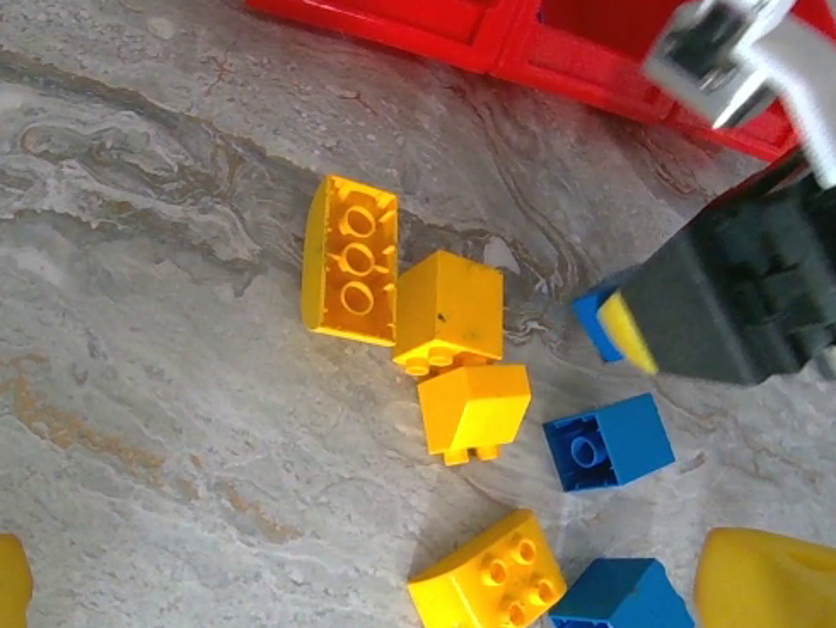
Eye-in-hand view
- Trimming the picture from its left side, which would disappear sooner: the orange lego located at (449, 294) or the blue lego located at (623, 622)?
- The orange lego
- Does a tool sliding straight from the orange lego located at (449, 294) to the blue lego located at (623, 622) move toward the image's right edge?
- Yes
